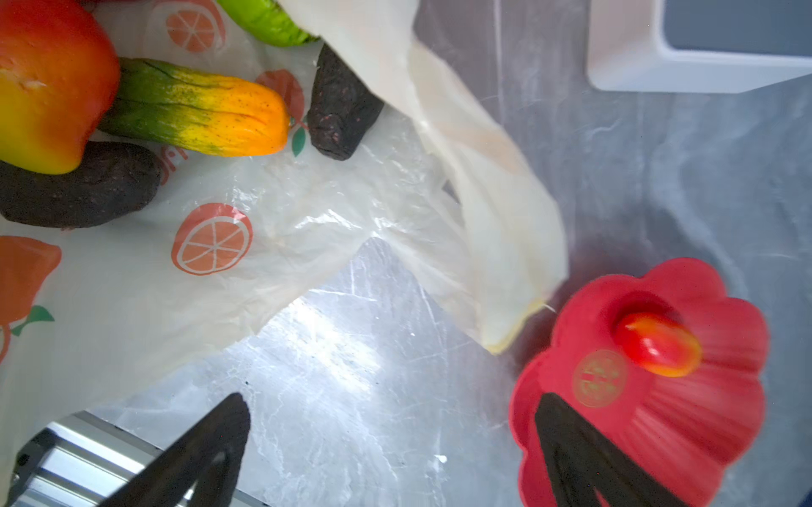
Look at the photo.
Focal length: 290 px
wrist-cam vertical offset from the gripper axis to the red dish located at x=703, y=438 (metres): down: 0.20
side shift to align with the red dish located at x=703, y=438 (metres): right: 0.31
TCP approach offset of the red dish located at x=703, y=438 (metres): 0.11
